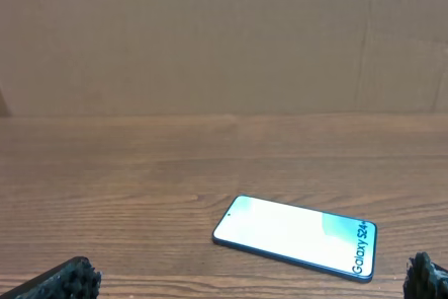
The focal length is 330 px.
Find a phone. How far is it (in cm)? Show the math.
Location: (321, 240)
Endpoints: (224, 216), (374, 254)
Span in the image = sqrt((374 - 224)^2 + (254 - 216)^2) = 155 px
Physical span: about 15.5 cm
Distance = focal length * physical span / span in the image = 330 * 15.5 / 155 = 33.0 cm
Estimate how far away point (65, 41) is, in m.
0.572
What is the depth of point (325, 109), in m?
0.618
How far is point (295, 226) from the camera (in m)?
0.340
